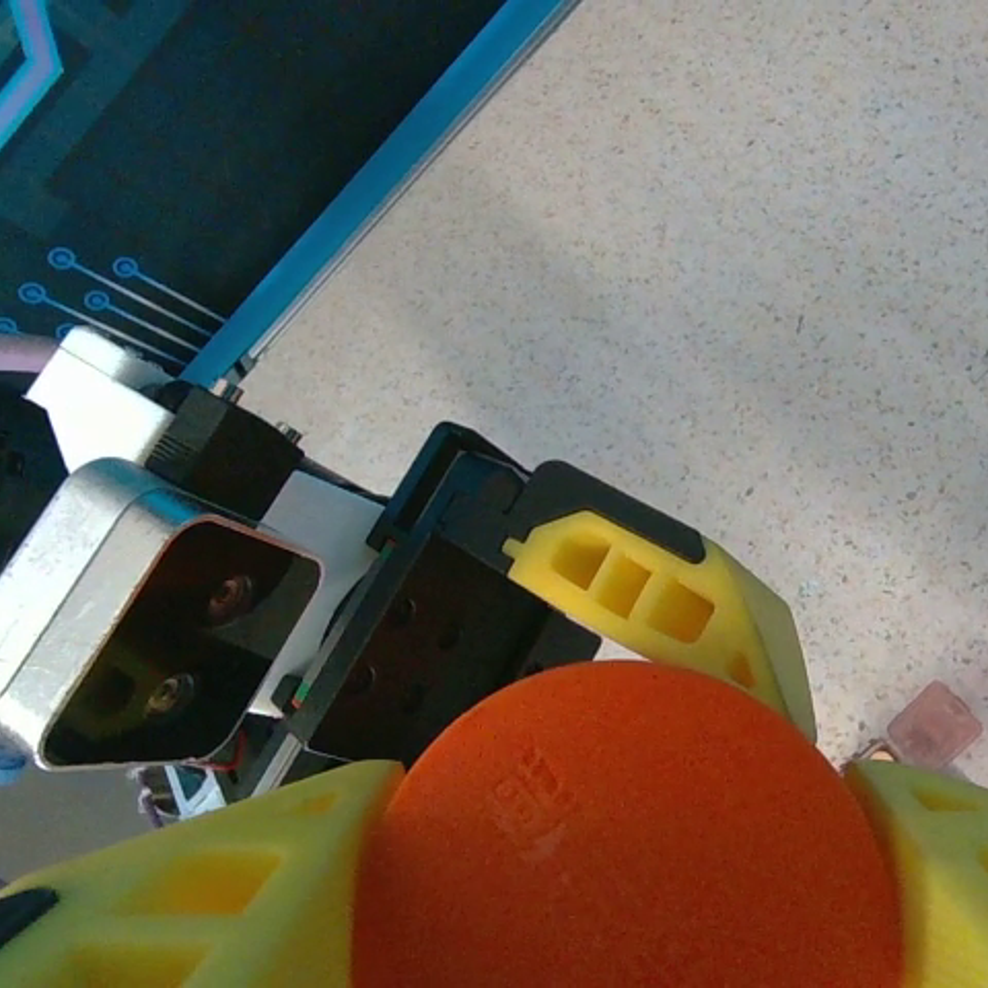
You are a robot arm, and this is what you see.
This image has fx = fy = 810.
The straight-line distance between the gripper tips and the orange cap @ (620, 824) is 2 centimetres.
